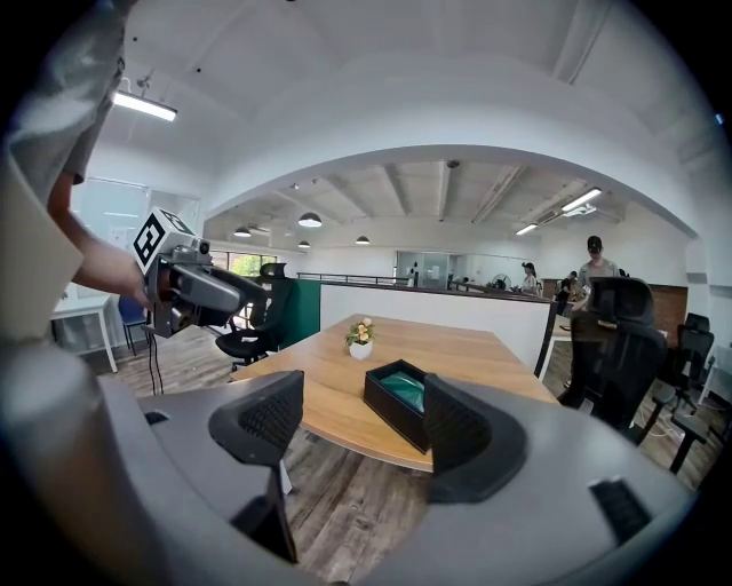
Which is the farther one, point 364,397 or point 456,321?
point 456,321

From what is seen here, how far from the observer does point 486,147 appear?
3.289ft

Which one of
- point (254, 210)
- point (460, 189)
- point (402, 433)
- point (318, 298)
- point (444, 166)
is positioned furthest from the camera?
point (254, 210)

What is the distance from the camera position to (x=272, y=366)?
523 millimetres

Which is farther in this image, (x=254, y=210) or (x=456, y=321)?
(x=254, y=210)

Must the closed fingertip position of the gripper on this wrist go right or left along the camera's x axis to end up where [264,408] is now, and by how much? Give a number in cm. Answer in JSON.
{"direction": "left", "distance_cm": 3.1}

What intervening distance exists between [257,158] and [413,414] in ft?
9.82

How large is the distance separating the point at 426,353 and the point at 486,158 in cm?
170.7

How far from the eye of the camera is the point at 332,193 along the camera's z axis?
4.53m

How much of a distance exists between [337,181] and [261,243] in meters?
3.73

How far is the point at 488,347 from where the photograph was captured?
2.574 feet

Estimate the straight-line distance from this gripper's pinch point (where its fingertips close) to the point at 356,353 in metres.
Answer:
0.57

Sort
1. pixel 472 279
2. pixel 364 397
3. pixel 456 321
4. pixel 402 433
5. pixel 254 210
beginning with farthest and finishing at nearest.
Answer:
pixel 472 279 → pixel 254 210 → pixel 456 321 → pixel 364 397 → pixel 402 433

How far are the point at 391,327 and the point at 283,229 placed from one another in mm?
6558

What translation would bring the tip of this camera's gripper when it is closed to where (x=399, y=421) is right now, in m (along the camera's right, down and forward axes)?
(0.074, 0.228, 0.203)

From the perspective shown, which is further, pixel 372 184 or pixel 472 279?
pixel 472 279

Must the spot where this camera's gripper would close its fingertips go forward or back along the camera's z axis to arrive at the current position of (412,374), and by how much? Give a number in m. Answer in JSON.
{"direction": "forward", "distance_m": 0.325}

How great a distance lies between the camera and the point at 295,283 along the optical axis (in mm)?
1608

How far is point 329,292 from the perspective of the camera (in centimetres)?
147.5

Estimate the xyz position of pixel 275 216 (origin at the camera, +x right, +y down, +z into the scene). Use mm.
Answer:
(-3269, -2513, 5428)

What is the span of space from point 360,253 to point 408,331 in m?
5.65

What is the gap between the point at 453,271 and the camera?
18.784ft

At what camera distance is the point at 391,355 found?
0.70 meters

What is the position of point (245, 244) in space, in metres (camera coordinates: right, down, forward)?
(-4.283, -1.534, 5.227)

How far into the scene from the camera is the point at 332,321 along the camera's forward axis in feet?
4.87

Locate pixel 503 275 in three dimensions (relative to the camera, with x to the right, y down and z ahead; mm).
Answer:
(4706, -452, 5112)

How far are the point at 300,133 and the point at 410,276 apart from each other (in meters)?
5.36
